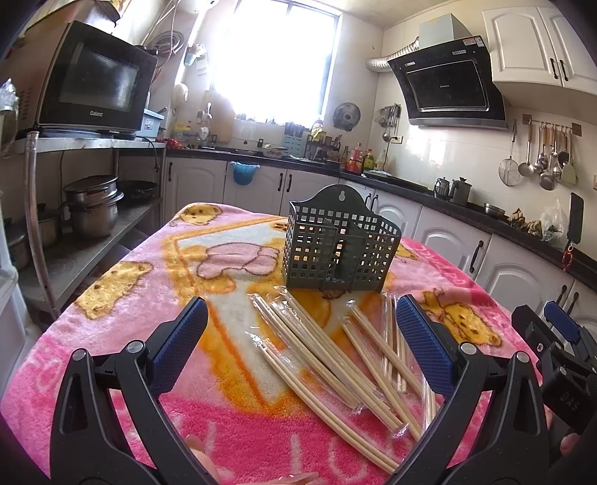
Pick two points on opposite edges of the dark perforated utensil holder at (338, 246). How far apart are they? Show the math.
Actual span ≈ 17.4 cm
Opposite edges: (339, 288), (346, 185)
Span in pixels = √((346 - 339)² + (288 - 185)²) = 103 px
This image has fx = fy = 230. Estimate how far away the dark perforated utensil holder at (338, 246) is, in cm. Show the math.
Depth = focal length · actual span / span in pixels = 230 · 17.4 / 103 = 38.9 cm
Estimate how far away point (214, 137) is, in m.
1.752
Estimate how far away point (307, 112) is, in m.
2.017
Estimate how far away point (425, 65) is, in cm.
106.1
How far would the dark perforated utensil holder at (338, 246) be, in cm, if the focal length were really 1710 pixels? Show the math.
Depth = focal length · actual span / span in pixels = 1710 · 17.4 / 103 = 288.9 cm
